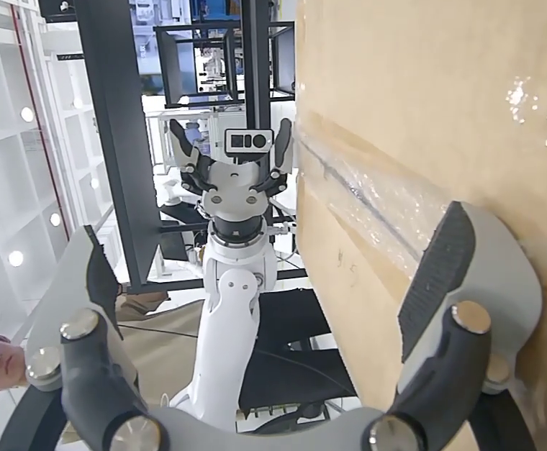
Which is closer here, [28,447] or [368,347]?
[28,447]

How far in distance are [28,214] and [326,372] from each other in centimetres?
497.8

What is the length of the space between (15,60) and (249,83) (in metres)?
4.949

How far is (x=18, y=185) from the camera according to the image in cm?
444.6

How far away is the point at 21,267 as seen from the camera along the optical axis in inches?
174.27

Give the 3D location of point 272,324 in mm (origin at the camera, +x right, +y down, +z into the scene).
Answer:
(-5, 272, 963)

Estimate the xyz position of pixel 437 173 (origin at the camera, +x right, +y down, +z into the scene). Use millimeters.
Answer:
(54, -16, 113)

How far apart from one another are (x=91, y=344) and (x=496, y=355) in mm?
86

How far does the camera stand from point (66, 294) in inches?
3.65

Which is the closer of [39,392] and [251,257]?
[39,392]

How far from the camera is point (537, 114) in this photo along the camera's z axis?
0.235 ft

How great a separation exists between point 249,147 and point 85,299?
371 mm

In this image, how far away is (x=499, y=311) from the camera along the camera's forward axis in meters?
0.075

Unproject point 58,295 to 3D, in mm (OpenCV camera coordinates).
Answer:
(-55, 19, 93)

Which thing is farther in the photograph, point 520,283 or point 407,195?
point 407,195

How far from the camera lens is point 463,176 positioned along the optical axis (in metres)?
0.100

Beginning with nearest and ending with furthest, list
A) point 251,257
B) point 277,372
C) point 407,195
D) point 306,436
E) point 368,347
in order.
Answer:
point 306,436
point 407,195
point 368,347
point 251,257
point 277,372

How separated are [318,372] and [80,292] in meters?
0.910

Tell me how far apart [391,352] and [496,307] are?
105 mm

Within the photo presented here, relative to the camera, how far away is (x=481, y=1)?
0.082m

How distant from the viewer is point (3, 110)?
13.830 ft

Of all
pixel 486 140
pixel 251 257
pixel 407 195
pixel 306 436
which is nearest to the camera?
pixel 306 436

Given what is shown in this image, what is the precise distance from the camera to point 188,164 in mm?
350
